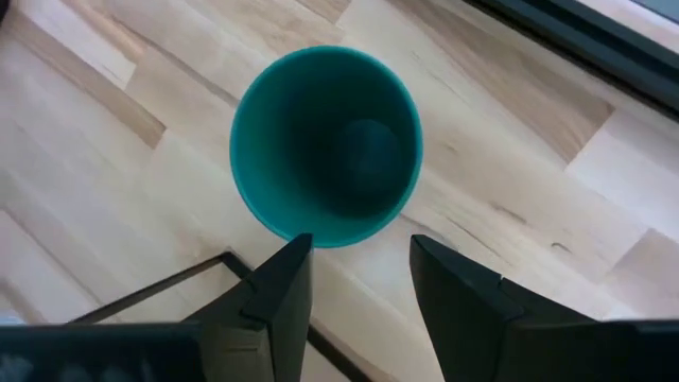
How much distance separates the camera from the upright dark green plastic cup seen at (325, 143)?
Answer:
23.1 cm
Estimate the distance between the camera and the spot at pixel (98, 62).
Answer:
28.8 cm
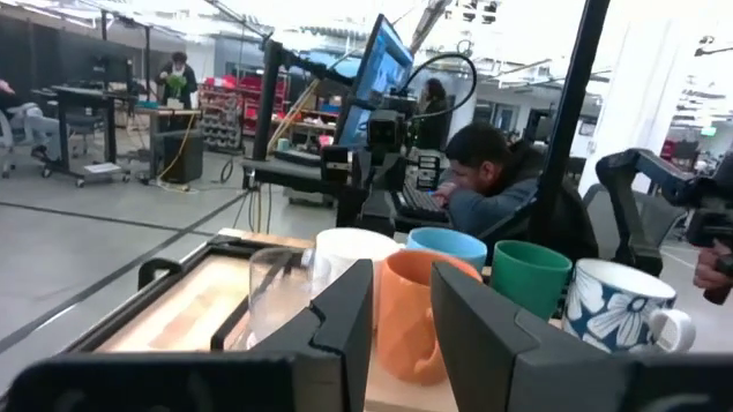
How much distance separates the camera from the spot at pixel (540, 330)?
Answer:
6.4 cm
Estimate the distance between the camera and the spot at pixel (188, 248).
Answer:
273.7 cm
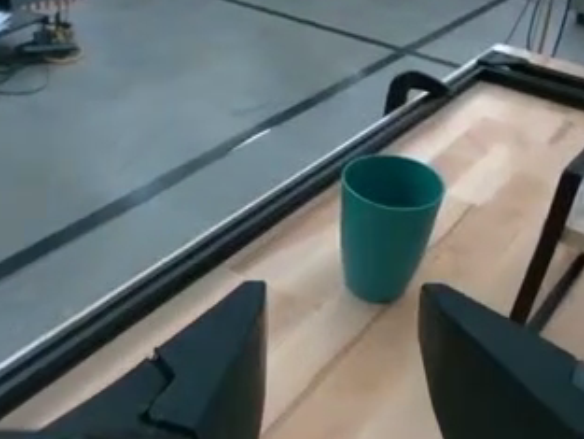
How much distance separates the camera from the spot at pixel (284, 66)?
Answer:
301.1 cm
Estimate the distance between the camera and the green cup seen at (392, 226).
Answer:
43.8 cm
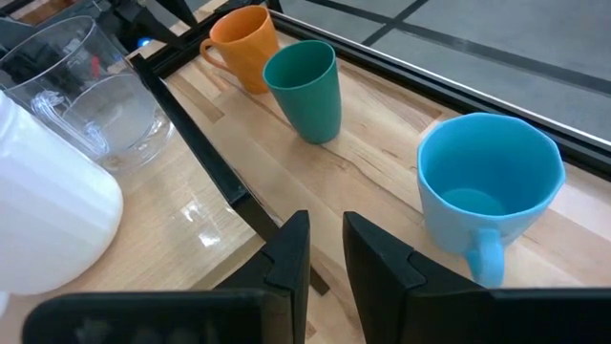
How much distance separates the camera from the spot at pixel (123, 139)?
Answer:
21.1 cm
Estimate the distance between the camera and the light blue mug seen at (487, 192).
Answer:
27.7 cm
